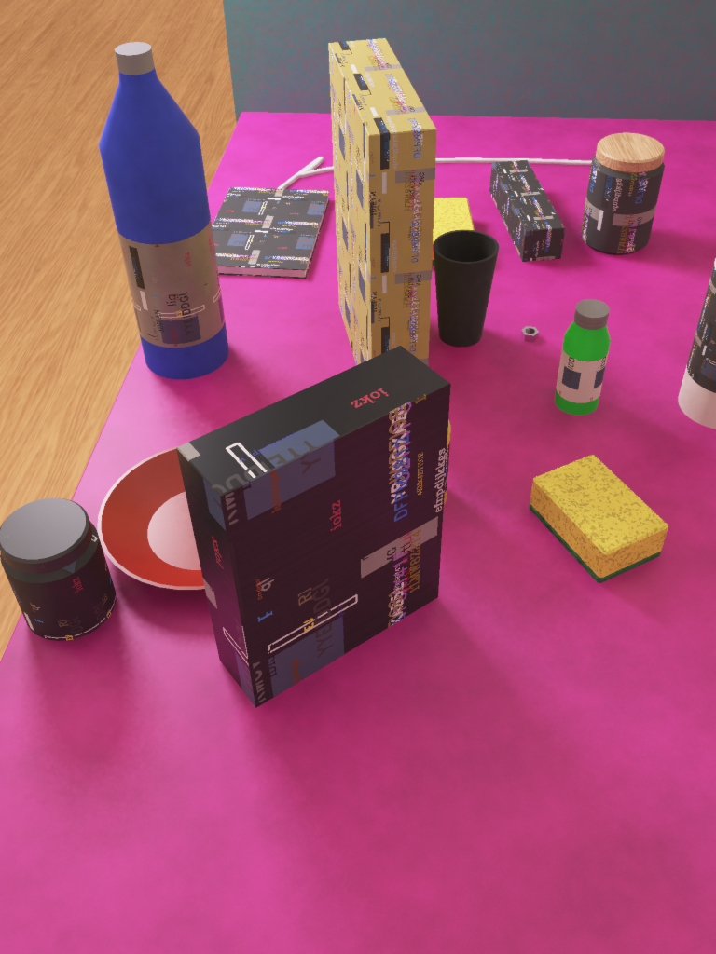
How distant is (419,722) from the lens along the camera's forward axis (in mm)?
678

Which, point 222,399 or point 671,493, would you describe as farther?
point 222,399

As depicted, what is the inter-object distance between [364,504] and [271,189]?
2.415 feet

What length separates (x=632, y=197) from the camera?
3.513ft

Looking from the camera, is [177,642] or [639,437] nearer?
[177,642]

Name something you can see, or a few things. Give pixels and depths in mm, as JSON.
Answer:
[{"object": "nut", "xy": [530, 333], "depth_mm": 1002}, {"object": "box", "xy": [381, 199], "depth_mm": 761}]

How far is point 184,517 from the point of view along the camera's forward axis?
0.824 m

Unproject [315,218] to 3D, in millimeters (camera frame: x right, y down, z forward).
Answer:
(-53, -321, 1182)

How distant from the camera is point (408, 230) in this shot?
0.784 m

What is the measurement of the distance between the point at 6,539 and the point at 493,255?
526mm

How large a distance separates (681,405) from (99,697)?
0.595m

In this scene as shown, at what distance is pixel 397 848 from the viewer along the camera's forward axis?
2.007 feet

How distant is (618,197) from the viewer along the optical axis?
1.073 m

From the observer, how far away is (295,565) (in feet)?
2.033

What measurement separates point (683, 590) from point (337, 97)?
0.524m

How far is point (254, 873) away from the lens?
1.975 feet

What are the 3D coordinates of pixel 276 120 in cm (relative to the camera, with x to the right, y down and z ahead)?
(-12.2, -53.2, 142.4)

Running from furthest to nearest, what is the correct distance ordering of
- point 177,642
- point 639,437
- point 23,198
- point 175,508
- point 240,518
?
point 23,198 > point 639,437 > point 175,508 > point 177,642 > point 240,518
